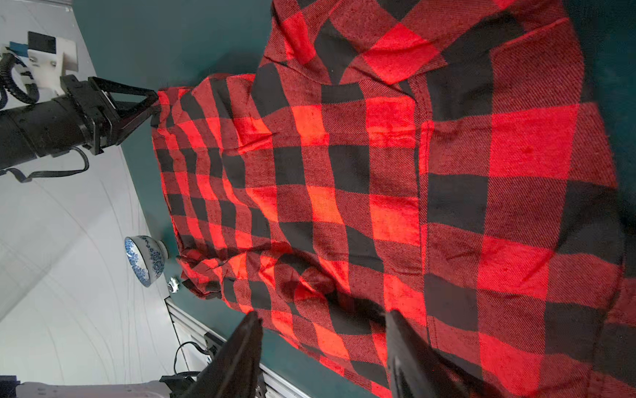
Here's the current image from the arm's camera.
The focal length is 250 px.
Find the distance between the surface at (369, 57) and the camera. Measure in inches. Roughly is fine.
7 in
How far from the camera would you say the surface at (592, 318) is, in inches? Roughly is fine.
6 in
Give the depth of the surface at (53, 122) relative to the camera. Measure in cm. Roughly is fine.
29 cm
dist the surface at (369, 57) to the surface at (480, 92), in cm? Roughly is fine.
8 cm
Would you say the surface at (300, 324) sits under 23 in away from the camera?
yes
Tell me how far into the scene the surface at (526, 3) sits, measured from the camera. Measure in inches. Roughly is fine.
5 in
